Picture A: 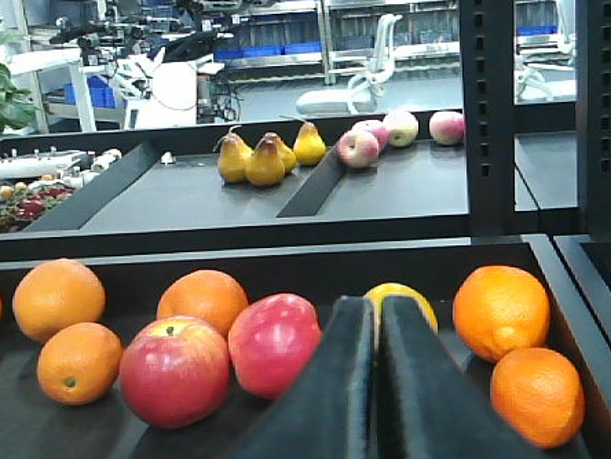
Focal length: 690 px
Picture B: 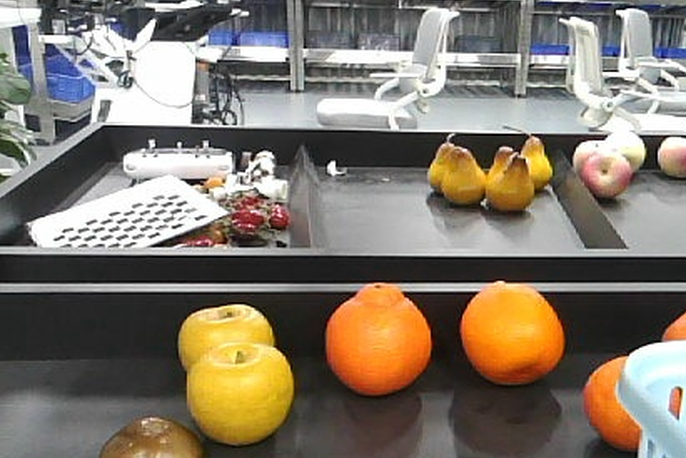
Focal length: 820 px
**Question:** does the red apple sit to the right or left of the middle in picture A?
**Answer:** left

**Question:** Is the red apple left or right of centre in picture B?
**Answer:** right

